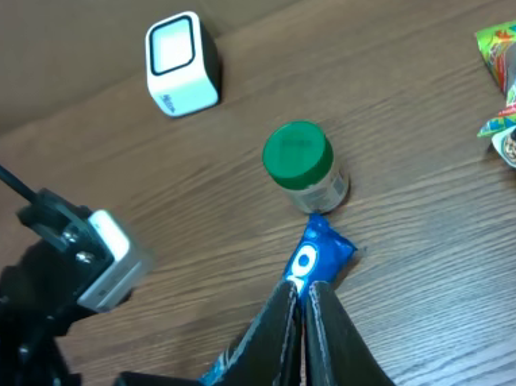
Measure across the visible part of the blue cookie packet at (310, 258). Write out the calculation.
Real span ≈ 4.4 cm
Edge pixels: (296, 248), (335, 277)
Span in the image = √((335 - 296)² + (277 - 248)²) = 49 px
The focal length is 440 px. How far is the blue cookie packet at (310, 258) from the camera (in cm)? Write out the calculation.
Distance from the camera = focal length × real span / span in the image = 440 × 4.4 / 49 = 39.5 cm
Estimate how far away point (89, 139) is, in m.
0.695
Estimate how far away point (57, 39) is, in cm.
69.0
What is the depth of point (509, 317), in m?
0.349
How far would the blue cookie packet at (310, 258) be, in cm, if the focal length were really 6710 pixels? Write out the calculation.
Distance from the camera = focal length × real span / span in the image = 6710 × 4.4 / 49 = 602.5 cm
